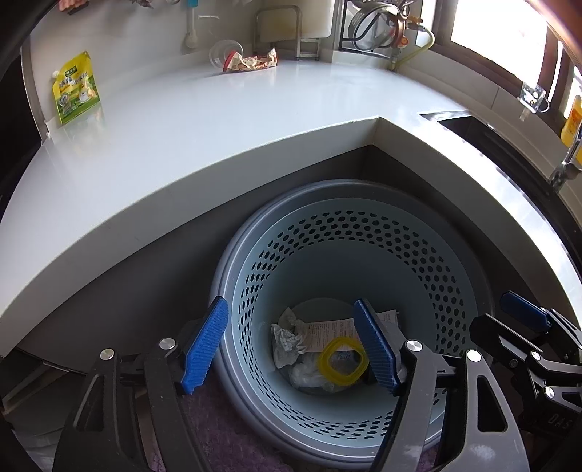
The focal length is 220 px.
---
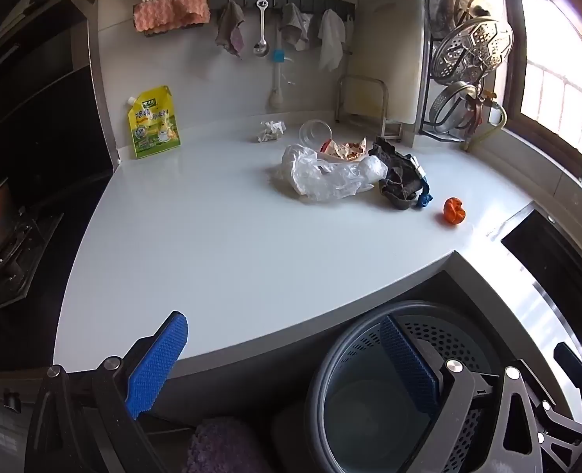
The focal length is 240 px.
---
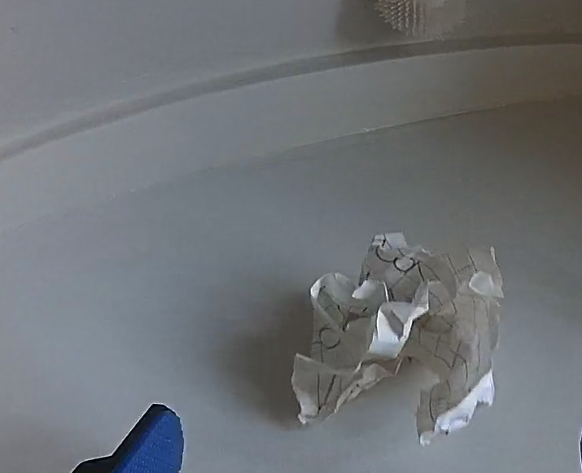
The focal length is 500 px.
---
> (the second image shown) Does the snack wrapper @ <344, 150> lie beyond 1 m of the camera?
nope
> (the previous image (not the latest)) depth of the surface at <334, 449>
0.293 m
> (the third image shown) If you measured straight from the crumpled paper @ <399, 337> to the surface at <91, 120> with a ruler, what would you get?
0.173 m
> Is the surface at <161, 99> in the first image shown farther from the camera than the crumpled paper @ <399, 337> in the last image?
yep
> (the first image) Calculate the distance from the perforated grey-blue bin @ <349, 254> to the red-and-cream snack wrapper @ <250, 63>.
0.382 m
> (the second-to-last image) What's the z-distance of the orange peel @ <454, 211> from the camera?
0.289 m
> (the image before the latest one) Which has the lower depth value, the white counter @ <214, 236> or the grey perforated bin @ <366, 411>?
the white counter
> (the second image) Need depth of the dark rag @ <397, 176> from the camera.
0.327 m
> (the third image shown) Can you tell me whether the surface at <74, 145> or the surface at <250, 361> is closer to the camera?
the surface at <250, 361>
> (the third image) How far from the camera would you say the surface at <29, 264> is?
0.214 m
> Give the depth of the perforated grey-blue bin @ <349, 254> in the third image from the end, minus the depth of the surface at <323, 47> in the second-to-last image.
-0.189 m
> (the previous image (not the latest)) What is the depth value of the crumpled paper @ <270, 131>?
0.508 m
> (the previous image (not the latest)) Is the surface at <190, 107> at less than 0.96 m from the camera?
yep
